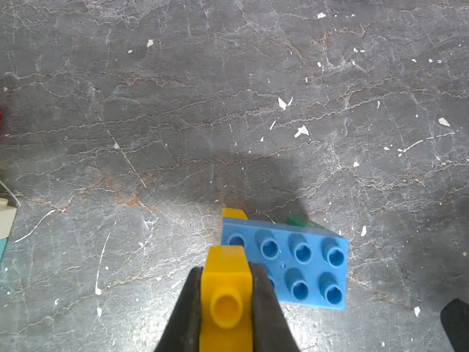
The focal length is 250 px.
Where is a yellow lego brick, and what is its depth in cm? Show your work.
Location: (226, 283)
Opposite edges: (201, 310), (251, 310)
Size in pixels = 251 - 201 = 50 px
True size ≈ 1.5 cm
Depth = focal length * true size / size in pixels = 250 * 1.5 / 50 = 7.5 cm
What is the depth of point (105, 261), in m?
0.174
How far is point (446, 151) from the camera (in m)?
0.190
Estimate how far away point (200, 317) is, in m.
0.072
